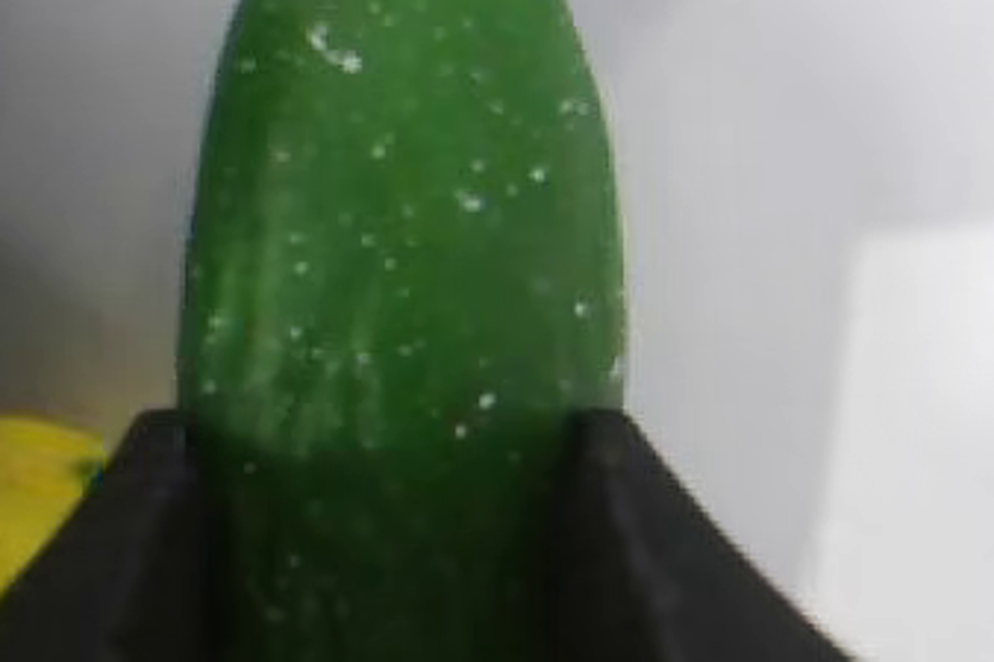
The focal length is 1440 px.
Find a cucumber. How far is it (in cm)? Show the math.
Pixel: (404, 289)
Edge pixels: (197, 424), (564, 431)
Span in pixels = √((564 − 197)² + (431 − 424)²) = 367 px
Actual span ≈ 2.8 cm
Depth = focal length × actual span / span in pixels = 1440 × 2.8 / 367 = 11.0 cm
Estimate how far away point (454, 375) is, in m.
0.106
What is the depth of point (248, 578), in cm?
10.6
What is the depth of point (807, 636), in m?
0.084
